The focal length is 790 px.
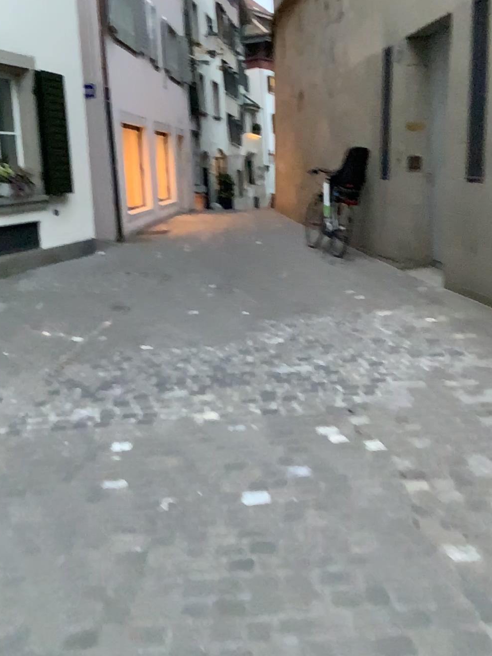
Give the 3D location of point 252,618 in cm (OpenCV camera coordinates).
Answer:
(2, 82, 229)

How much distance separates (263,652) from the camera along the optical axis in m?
2.13

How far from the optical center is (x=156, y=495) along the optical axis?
3237 mm

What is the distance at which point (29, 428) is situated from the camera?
424 centimetres

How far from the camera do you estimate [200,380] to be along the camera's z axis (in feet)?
16.1

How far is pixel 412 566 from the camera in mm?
2494

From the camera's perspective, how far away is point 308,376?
4.75 m

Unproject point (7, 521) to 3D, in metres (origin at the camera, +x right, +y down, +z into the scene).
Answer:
(-0.92, 0.75, 3.13)

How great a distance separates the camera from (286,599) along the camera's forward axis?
2.37 m

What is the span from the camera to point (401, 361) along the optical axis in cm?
487

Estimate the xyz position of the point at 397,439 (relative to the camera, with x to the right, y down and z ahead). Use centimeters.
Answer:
(69, 51, 359)

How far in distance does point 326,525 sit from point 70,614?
0.92 m

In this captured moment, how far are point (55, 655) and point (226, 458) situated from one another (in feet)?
4.76

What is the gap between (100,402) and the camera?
4.60m
